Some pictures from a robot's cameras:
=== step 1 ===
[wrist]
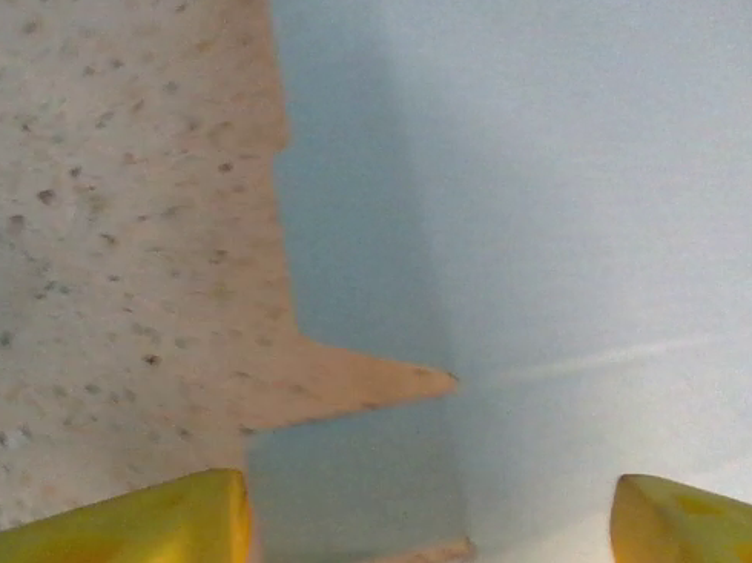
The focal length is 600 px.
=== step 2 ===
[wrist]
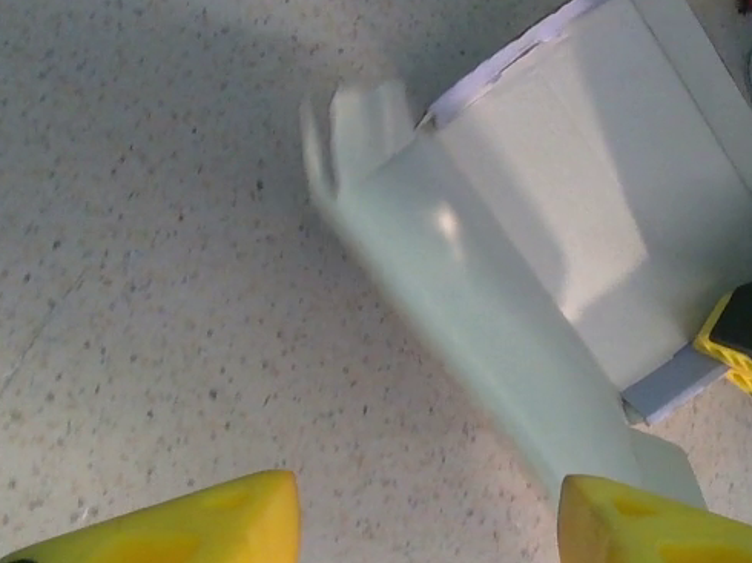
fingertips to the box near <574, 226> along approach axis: 24cm
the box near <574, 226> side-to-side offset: Right 8cm
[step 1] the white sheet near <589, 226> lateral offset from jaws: Right 6cm
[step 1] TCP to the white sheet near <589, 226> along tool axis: 14cm
